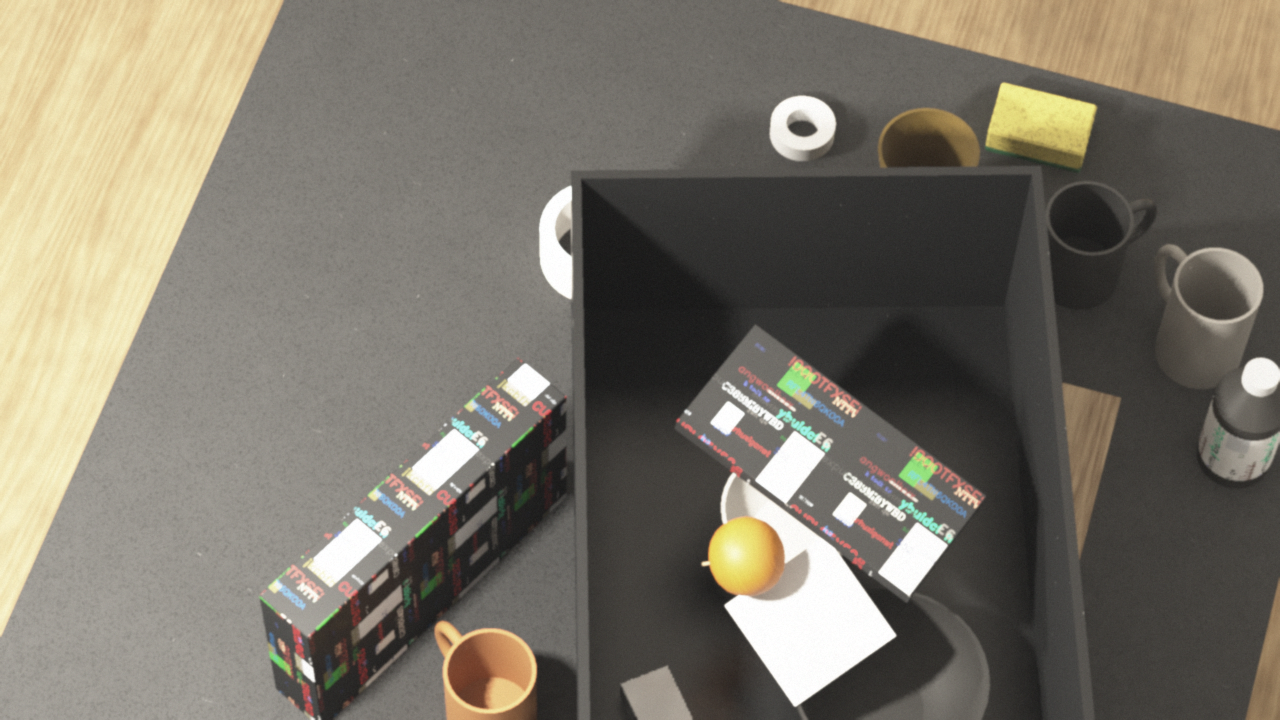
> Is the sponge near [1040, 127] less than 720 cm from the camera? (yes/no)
Yes.
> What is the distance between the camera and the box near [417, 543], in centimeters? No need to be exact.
279 cm.
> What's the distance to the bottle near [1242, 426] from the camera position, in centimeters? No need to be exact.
293 cm.
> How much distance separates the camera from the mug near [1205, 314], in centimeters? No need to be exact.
310 cm.
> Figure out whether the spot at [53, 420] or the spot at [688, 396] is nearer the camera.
The spot at [688, 396].
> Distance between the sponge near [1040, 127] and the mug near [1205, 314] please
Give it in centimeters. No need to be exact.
23 cm.
